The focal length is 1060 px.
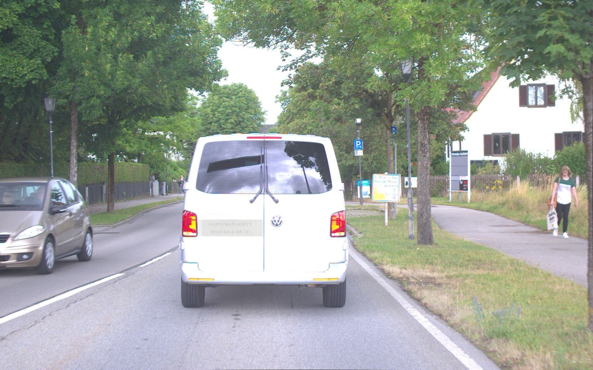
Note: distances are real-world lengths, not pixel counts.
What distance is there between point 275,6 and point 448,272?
5.63 metres

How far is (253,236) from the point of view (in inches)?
432

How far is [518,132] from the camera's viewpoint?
59.5m

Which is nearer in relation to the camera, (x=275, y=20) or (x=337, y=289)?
(x=337, y=289)

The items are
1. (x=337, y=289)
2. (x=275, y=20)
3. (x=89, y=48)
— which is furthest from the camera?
(x=89, y=48)

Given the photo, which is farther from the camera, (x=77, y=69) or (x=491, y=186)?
(x=491, y=186)

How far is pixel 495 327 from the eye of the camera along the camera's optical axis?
1012 cm

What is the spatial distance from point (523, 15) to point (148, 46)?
2680 centimetres

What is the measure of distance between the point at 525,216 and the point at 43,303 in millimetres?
23094

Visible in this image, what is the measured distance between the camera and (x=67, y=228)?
56.6 ft

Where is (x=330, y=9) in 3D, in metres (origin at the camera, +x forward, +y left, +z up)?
(20.82, -0.70, 3.36)

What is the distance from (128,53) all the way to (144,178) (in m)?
34.8

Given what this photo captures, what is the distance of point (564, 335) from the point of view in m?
9.54

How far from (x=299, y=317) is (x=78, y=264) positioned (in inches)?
343

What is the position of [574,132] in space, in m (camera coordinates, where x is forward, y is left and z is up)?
(59.31, -15.66, 2.74)

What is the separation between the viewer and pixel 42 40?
3205 centimetres

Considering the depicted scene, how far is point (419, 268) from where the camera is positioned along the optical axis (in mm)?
16876

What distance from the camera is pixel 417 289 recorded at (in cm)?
1390

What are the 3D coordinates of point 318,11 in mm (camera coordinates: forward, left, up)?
(18548, -415, 2965)

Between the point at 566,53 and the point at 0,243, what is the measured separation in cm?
1126

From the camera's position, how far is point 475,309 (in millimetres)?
11578

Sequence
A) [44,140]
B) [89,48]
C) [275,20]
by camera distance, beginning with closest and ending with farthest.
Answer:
[275,20], [89,48], [44,140]

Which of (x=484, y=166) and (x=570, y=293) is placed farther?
(x=484, y=166)
